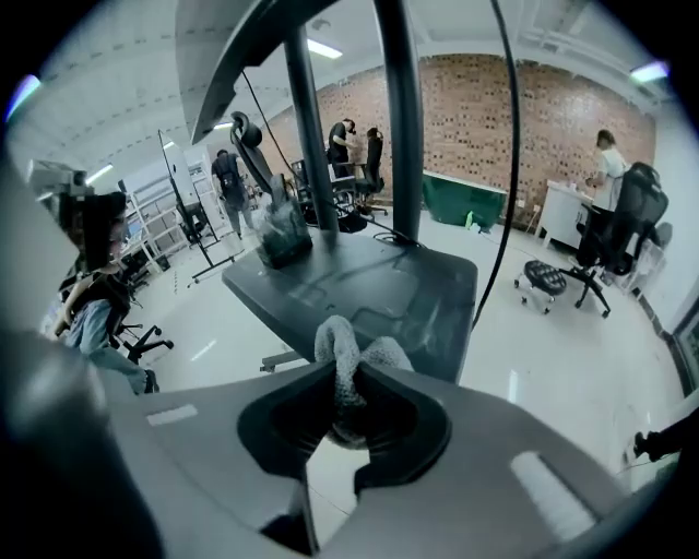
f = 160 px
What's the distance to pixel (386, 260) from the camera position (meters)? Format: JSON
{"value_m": 0.25}
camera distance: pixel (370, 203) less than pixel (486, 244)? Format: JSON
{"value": false}
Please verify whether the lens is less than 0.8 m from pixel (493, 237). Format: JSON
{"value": false}
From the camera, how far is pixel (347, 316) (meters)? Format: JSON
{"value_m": 0.18}
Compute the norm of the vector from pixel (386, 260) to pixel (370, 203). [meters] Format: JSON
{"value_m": 2.95}
